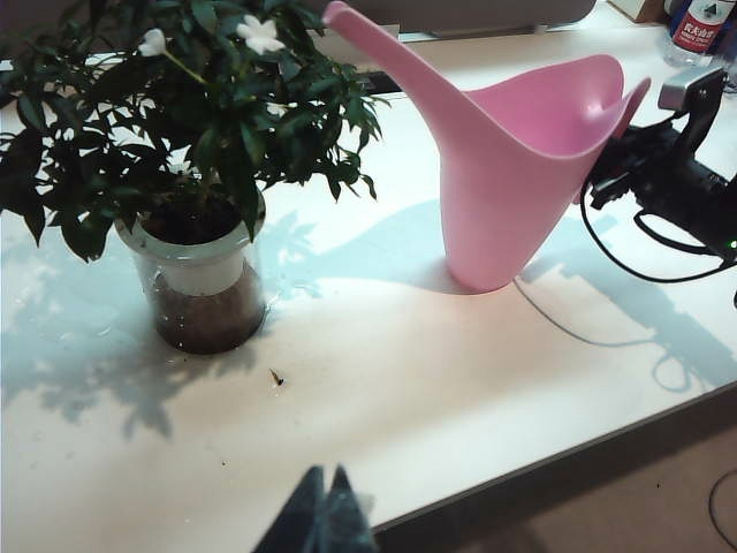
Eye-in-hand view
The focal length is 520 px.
Distance of the plant from the gripper fingertips? Answer in a sentence.
The separation between the fingertips and the plant measures 0.296 metres.
